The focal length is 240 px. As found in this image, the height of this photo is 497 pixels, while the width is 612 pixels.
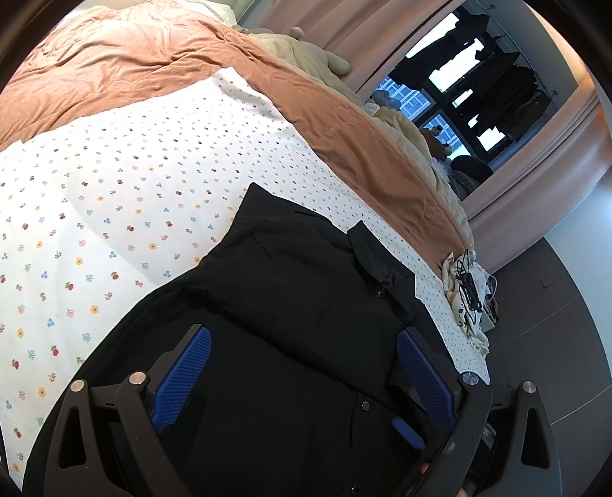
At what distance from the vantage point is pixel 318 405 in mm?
188

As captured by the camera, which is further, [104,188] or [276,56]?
[276,56]

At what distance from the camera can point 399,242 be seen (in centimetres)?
58.2

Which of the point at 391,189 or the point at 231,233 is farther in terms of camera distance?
the point at 391,189

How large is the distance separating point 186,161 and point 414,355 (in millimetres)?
325

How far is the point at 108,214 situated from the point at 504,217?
180.7cm

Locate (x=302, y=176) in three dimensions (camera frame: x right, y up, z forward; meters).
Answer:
(-0.006, 0.139, 0.452)

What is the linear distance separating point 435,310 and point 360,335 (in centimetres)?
35.8

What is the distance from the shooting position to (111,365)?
0.10 m

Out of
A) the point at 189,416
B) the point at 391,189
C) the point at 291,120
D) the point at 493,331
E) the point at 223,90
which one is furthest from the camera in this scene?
the point at 493,331

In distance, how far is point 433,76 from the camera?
1524 millimetres

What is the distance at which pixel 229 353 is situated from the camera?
170 mm

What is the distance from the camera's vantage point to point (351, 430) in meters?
0.19

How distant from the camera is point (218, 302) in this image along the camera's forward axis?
7.19 inches

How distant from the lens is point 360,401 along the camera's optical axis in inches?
8.60

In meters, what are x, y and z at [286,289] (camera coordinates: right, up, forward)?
(-0.019, -0.040, 0.232)

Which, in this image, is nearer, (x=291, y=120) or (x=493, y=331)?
(x=291, y=120)

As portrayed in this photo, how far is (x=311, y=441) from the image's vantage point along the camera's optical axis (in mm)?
158

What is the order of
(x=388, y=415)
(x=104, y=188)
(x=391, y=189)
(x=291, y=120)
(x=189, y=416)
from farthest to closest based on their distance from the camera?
1. (x=391, y=189)
2. (x=291, y=120)
3. (x=388, y=415)
4. (x=104, y=188)
5. (x=189, y=416)

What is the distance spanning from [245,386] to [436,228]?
70.7 cm

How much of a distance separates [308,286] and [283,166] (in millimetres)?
264

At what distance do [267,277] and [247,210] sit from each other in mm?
88

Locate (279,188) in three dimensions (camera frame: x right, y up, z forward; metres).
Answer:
(-0.043, 0.097, 0.380)
